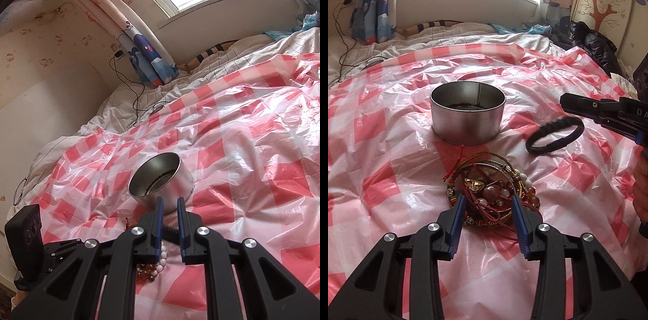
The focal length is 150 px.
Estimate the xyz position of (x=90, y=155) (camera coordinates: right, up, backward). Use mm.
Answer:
(-276, 21, -555)

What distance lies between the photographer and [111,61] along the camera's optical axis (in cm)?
95.9

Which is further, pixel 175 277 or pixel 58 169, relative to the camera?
pixel 58 169

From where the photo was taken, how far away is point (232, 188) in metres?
0.176

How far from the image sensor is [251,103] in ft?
0.953

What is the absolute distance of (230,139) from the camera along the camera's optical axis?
234 mm

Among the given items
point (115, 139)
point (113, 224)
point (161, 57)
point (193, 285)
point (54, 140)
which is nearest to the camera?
point (193, 285)

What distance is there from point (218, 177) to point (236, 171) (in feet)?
0.097

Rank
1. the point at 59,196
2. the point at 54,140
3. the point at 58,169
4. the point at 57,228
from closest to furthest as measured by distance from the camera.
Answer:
the point at 57,228 < the point at 59,196 < the point at 58,169 < the point at 54,140

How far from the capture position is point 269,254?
0.049m

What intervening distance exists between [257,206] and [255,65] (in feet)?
1.351

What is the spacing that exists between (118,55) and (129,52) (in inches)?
10.60

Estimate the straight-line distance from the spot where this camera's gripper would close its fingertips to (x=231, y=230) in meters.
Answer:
0.080

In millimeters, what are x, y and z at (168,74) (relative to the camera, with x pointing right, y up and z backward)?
(40, 509, -808)

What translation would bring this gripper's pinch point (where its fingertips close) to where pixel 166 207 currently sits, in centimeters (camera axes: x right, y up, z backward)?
(-0.1, -2.8, -8.5)

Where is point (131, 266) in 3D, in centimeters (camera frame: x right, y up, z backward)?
(-1.3, -4.7, -5.4)

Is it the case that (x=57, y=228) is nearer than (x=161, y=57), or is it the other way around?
(x=57, y=228)

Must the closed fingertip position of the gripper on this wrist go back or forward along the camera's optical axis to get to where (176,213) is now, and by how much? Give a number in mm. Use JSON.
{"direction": "forward", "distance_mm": 80}

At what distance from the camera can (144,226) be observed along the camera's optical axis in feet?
0.283

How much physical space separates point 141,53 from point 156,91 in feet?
0.896

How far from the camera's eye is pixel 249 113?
0.906 feet

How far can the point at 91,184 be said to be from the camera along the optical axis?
454 millimetres

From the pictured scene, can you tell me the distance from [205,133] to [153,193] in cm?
19.3

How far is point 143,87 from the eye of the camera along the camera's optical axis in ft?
2.833

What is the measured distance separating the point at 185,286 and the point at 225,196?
0.396 ft

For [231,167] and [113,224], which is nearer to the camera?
[231,167]

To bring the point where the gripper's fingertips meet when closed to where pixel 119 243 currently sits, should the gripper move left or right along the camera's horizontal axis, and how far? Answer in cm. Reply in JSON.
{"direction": "left", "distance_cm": 3.1}
